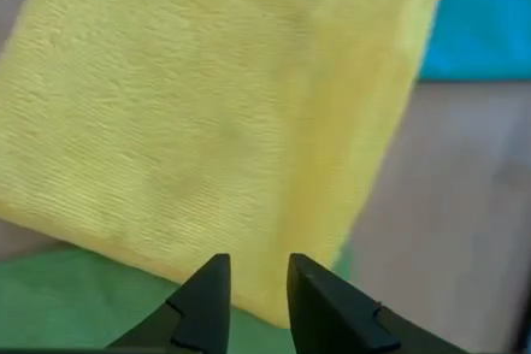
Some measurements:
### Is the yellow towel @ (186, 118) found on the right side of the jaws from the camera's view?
No.

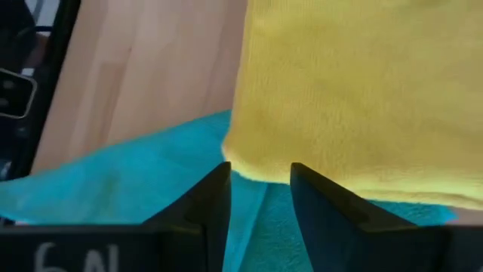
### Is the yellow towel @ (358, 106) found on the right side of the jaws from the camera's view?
Yes.

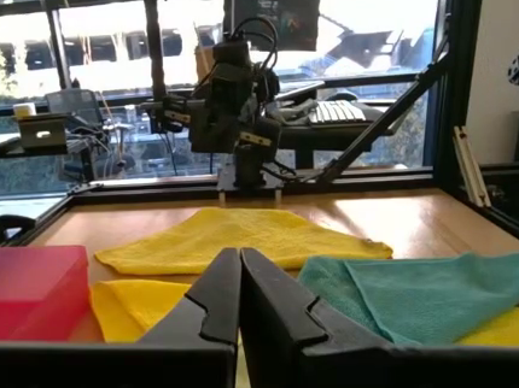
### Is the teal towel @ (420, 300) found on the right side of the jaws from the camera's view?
Yes.

